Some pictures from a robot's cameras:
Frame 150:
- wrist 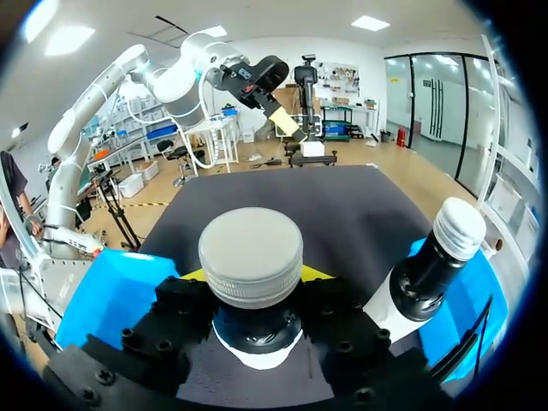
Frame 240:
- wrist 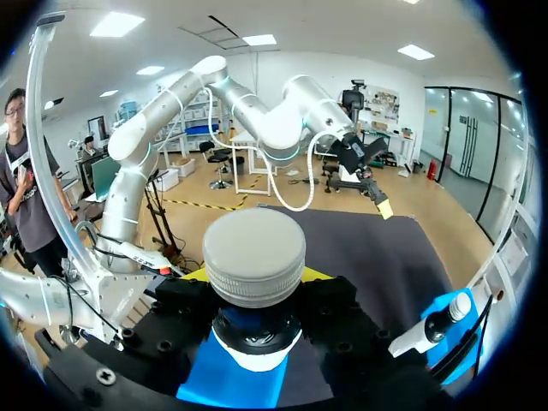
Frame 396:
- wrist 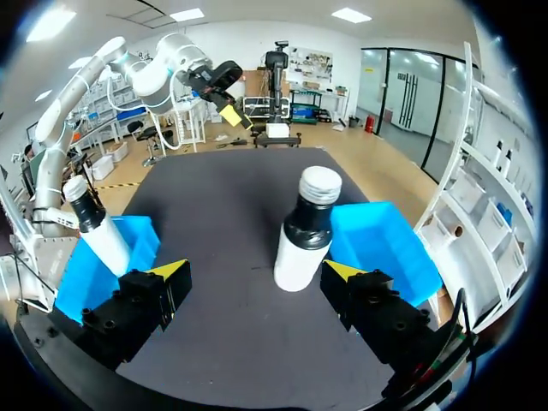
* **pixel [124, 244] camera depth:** 0.24 m
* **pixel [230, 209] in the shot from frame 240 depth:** 2.07 m
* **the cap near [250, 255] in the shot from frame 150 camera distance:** 0.07 m
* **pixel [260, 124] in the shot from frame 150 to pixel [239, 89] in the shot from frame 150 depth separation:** 3.57 m
